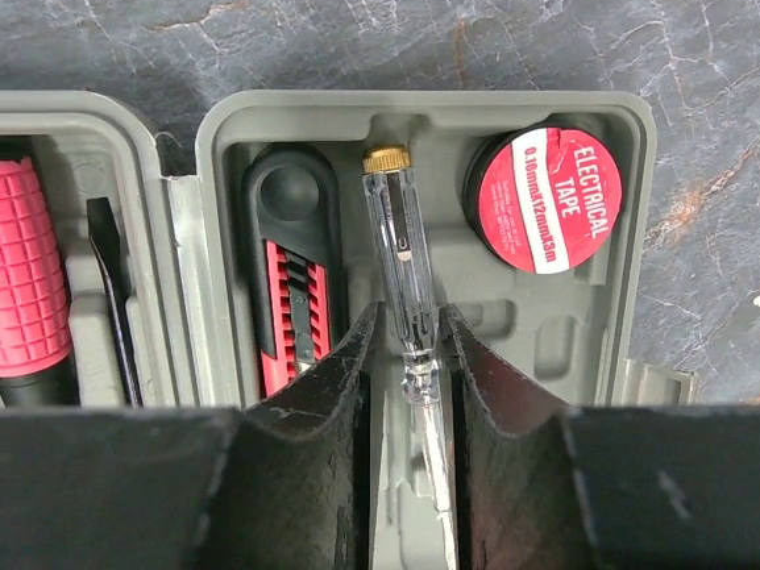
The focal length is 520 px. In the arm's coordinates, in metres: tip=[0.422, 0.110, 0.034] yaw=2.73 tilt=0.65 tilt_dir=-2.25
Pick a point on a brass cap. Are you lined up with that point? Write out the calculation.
Brass cap: pixel (385, 158)
Spot straight below the gripper: (411, 316)
Offset right in the image ~ -0.007 m
Offset up in the image ~ 0.046 m
Image right, in the arm's axes = (cos(yaw), sin(yaw)) = (cos(2.73), sin(2.73)) = (-0.916, 0.400)
Image up, in the arm's axes = (-sin(yaw), cos(yaw)) = (-0.400, -0.916)
Move = offset right * image right + offset up * image up = -0.007 * (-0.916, 0.400) + 0.046 * (-0.400, -0.916) = (-0.012, -0.045) m
New position = tip + move = (0.422, 0.110) + (-0.012, -0.045) = (0.410, 0.065) m
Distance to move = sqrt((-0.012)**2 + (-0.045)**2) = 0.047 m
Lined up (within 0.02 m)? 0.047 >= 0.02, so no
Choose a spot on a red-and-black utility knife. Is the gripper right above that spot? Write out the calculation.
Red-and-black utility knife: pixel (291, 191)
Spot straight below the gripper: (411, 316)
Offset right in the image ~ -0.031 m
Offset up in the image ~ 0.038 m
Image right, in the arm's axes = (cos(yaw), sin(yaw)) = (cos(2.73), sin(2.73)) = (-0.916, 0.400)
Image up, in the arm's axes = (-sin(yaw), cos(yaw)) = (-0.400, -0.916)
Move = offset right * image right + offset up * image up = -0.031 * (-0.916, 0.400) + 0.038 * (-0.400, -0.916) = (0.013, -0.047) m
New position = tip + move = (0.422, 0.110) + (0.013, -0.047) = (0.435, 0.063) m
Distance to move = sqrt(0.013**2 + (-0.047)**2) = 0.049 m
Lined up (within 0.02 m)? 0.049 >= 0.02, so no
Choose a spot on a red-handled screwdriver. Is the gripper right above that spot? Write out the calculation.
Red-handled screwdriver: pixel (36, 369)
Spot straight below the gripper: (411, 316)
Offset right in the image ~ -0.097 m
Offset up in the image ~ -0.004 m
Image right, in the arm's axes = (cos(yaw), sin(yaw)) = (cos(2.73), sin(2.73)) = (-0.916, 0.400)
Image up, in the arm's axes = (-sin(yaw), cos(yaw)) = (-0.400, -0.916)
Move = offset right * image right + offset up * image up = -0.097 * (-0.916, 0.400) + (-0.004) * (-0.400, -0.916) = (0.090, -0.035) m
New position = tip + move = (0.422, 0.110) + (0.090, -0.035) = (0.512, 0.075) m
Distance to move = sqrt(0.090**2 + (-0.035)**2) = 0.097 m
Lined up (within 0.02 m)? 0.097 >= 0.02, so no
